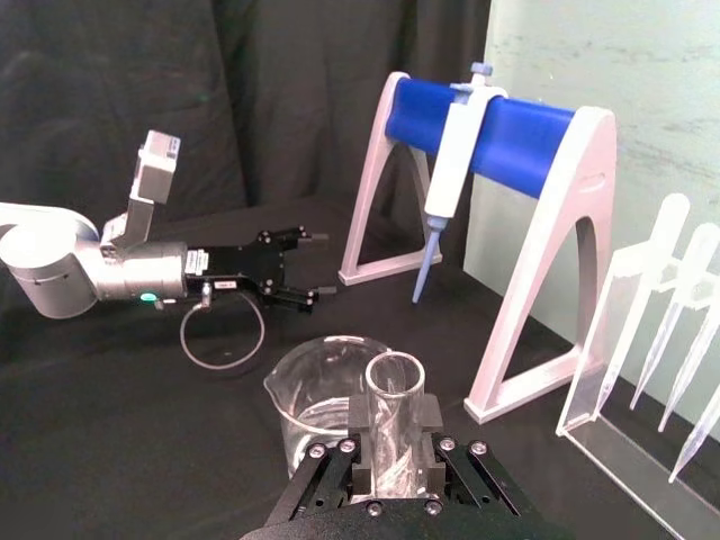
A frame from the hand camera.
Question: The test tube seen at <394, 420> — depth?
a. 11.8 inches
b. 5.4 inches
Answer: b

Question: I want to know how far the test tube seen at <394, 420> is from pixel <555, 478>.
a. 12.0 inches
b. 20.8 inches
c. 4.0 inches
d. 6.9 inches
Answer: a

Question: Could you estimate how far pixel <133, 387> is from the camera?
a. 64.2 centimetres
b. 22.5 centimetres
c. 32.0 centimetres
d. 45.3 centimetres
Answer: d

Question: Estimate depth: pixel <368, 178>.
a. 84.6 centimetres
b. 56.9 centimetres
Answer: b

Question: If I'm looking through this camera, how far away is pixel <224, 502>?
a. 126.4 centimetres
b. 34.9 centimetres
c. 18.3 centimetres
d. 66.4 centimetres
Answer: b

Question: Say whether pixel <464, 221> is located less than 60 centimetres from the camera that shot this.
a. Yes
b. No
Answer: b

